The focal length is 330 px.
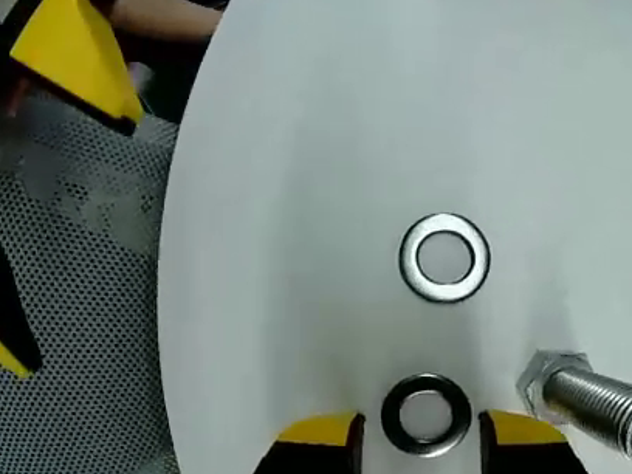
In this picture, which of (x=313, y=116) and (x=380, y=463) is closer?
(x=380, y=463)

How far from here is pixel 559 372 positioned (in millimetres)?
81

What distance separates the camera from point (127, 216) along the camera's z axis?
0.176 metres

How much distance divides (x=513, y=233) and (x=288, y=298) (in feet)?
0.324

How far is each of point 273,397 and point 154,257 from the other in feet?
0.368

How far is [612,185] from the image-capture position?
4.17 inches

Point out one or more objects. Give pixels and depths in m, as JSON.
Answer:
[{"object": "silver washer", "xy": [446, 256], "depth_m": 0.122}, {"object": "dark washer", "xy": [425, 448], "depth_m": 0.106}, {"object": "threaded stud", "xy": [601, 417], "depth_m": 0.048}]

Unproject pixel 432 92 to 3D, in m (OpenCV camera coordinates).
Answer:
(0.053, -0.073, 0.143)

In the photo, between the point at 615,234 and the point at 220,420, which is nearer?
the point at 615,234

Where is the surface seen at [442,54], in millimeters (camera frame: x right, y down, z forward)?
(60, -101, 148)

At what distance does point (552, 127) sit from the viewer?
0.398 feet

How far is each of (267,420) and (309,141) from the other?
13.0 centimetres

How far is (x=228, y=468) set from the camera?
0.425ft

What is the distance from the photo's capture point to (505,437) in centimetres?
6.7

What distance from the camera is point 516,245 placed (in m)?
0.115

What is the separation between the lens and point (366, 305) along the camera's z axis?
0.128 m

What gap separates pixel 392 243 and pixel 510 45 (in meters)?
0.136

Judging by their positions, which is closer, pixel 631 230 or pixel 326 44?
pixel 631 230
